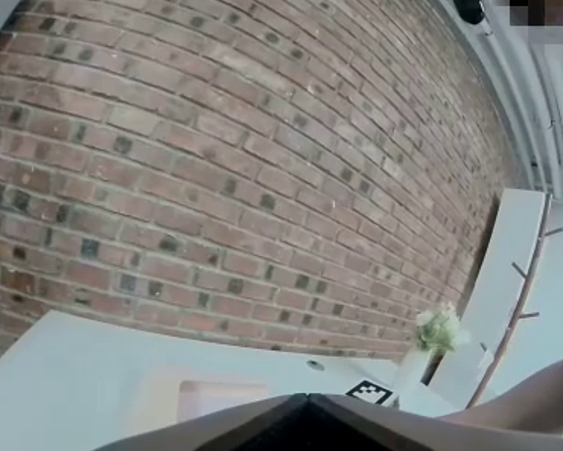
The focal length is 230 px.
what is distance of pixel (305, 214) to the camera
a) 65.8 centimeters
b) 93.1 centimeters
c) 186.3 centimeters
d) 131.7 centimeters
a
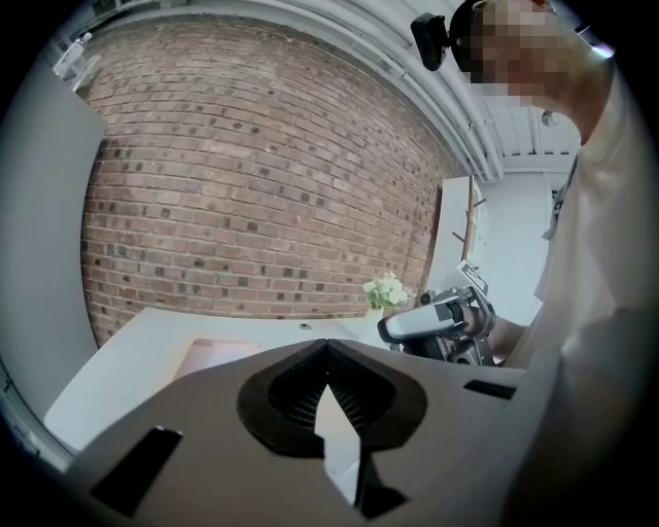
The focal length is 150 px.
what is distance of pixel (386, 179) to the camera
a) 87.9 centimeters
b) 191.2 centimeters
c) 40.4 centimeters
a
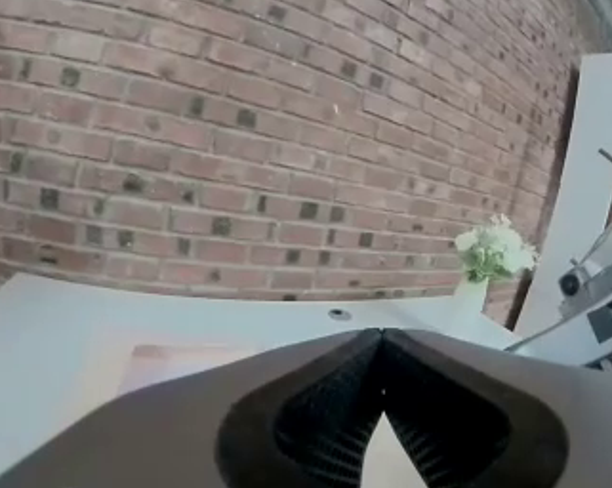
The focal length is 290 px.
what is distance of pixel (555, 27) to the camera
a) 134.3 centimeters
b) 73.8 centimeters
b
